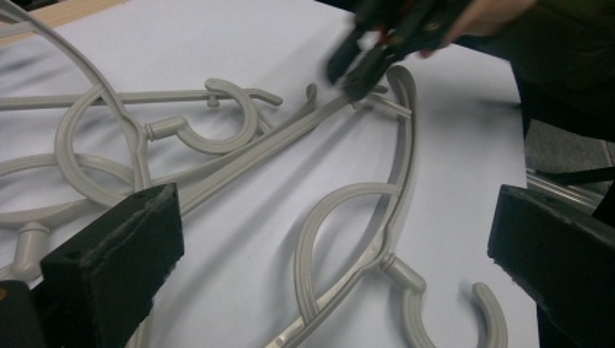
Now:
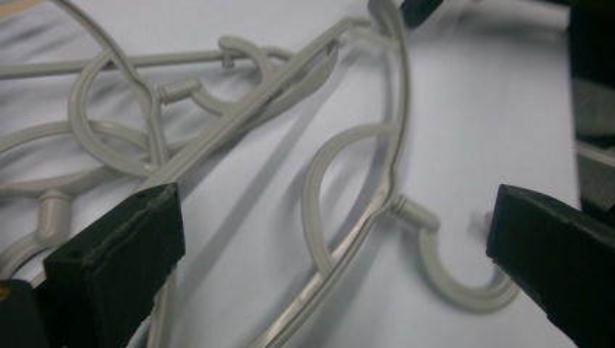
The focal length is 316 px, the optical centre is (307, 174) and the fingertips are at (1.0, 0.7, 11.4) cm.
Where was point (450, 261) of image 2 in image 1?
[432, 329]
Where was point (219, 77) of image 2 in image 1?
[204, 115]
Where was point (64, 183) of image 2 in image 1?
[45, 215]
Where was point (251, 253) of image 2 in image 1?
[234, 292]
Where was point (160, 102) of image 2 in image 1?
[146, 138]
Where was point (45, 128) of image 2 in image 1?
[30, 160]
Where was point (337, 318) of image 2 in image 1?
out of view
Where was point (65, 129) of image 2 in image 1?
[50, 162]
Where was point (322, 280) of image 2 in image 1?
[304, 325]
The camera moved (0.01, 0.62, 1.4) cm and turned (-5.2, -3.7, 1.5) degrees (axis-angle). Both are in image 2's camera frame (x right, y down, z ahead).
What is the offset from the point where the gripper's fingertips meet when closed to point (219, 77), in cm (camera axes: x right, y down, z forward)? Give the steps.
Match in image 1: (204, 115)
Lens distortion: small
With the camera's turn undone = (204, 115) rotated by (5.2, 3.7, -1.5) degrees = (222, 89)
Parallax in y = 89 - 77 = 12 px
Pixels from centre = 89 - 174 = -85 px
Depth = (focal length · move down - pixels from centre · move ahead) / parallax = (316 · 0.62 - (-85) · 1.4) / 12 = (195.92 - (-119)) / 12 = 314.92 / 12 = 26.2 cm
Right of the camera = (x - centre x) · depth / focal length = (219 - 307) · 26.2 / 316 = -7.3 cm
Down from the camera = (y - centre y) · depth / focal length = (77 - 174) · 26.2 / 316 = -8.0 cm
From the fingertips = (right, down, depth) - fingertips = (-7.3, -8.0, 26.2) - (1.0, 0.7, 11.4) = (-8.3, -8.7, 14.8) cm
Is that point where the fingertips would close? no
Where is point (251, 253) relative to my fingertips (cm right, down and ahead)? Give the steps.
Match in image 1: (234, 292)
Lens distortion: small
With the camera's turn undone = (234, 292) rotated by (5.2, 3.7, -1.5) degrees = (260, 261)
Parallax in x = 260 - 251 = 9 px, too small to triangulate
Depth ≈ 18.1 cm
Right of the camera = (x - centre x) · depth / focal length = (251 - 307) · 18.1 / 316 = -3.2 cm
Down from the camera = (y - centre y) · depth / focal length = (253 - 174) · 18.1 / 316 = 4.5 cm
From the fingertips = (right, down, depth) - fingertips = (-3.2, 4.5, 18.1) - (1.0, 0.7, 11.4) = (-4.2, 3.8, 6.7) cm
Is that point where the fingertips would close? no
